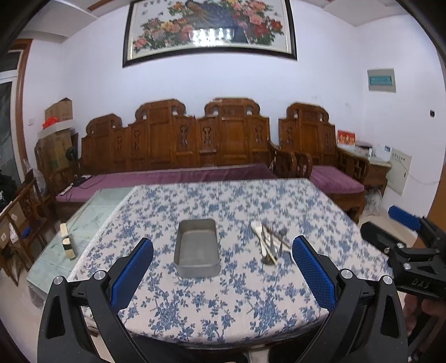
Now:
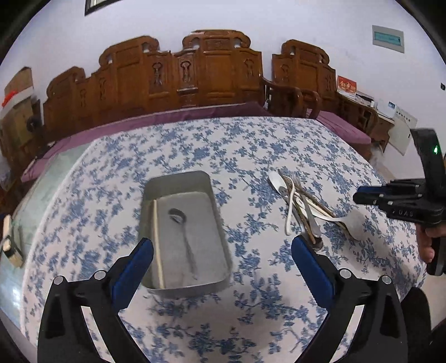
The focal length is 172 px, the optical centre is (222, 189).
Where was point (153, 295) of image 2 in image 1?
[178, 276]
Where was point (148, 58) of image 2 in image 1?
[177, 120]
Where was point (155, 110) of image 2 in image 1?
[180, 167]
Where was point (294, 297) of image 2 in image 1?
[253, 285]
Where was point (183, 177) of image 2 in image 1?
[201, 221]
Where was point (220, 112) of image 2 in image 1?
[232, 174]
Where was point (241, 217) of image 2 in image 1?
[231, 245]
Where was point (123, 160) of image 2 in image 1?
[161, 206]
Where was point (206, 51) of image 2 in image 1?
[223, 118]
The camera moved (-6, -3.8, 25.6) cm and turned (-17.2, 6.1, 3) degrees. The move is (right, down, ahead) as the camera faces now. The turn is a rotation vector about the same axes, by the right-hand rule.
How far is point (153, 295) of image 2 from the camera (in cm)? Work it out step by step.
Match in image 1: (178, 276)
Lens distortion: too large to triangulate
Estimated depth ~ 19.9 cm
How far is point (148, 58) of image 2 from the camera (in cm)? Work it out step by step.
Match in image 1: (177, 120)
Lens distortion: too large to triangulate
Estimated depth ~ 92.4 cm
